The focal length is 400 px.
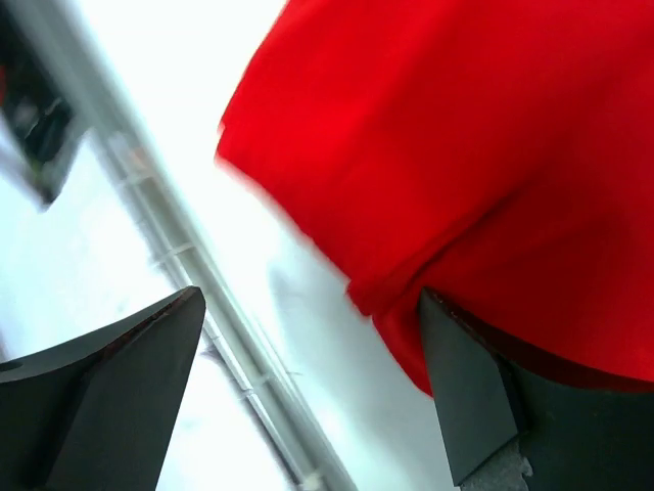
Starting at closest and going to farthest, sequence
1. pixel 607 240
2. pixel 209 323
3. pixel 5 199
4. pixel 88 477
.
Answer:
pixel 88 477
pixel 607 240
pixel 209 323
pixel 5 199

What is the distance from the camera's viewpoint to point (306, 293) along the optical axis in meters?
0.19

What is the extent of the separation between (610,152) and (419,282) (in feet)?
0.23

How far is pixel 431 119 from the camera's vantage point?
12.7cm

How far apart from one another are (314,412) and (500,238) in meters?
0.14

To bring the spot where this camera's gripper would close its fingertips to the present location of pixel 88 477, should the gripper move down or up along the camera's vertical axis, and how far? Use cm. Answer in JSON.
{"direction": "down", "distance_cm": 2.9}

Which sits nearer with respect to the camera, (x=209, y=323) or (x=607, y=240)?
(x=607, y=240)

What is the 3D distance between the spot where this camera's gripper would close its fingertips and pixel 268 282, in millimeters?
56

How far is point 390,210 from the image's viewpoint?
0.459ft

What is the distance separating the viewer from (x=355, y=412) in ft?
0.63

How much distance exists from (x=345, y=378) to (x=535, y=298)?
97 millimetres

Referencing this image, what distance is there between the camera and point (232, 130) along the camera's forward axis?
17.0 cm

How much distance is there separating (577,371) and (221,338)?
0.20 metres

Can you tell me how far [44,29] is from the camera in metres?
0.25

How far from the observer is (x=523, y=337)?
13.1cm

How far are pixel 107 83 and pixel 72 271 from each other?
0.554 ft

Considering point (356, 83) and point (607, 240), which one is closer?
point (607, 240)

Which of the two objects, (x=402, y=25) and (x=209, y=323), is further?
(x=209, y=323)

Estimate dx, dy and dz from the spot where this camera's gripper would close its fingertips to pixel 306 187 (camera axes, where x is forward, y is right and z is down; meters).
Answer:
(0.005, -0.002, -0.041)

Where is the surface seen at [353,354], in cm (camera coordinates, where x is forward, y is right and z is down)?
(18.3, 1.2, 4.7)

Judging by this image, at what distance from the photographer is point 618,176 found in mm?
107

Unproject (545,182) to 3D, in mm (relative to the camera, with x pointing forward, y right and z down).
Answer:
(117, 64, -20)

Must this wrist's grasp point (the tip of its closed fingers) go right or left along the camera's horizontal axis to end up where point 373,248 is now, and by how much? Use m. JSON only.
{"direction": "right", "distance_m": 0.023}

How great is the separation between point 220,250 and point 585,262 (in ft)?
0.54

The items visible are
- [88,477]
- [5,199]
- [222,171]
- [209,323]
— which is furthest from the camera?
[5,199]

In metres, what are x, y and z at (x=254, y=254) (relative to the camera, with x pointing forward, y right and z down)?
(0.201, -0.036, 0.001)

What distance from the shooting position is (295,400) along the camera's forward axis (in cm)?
21.7
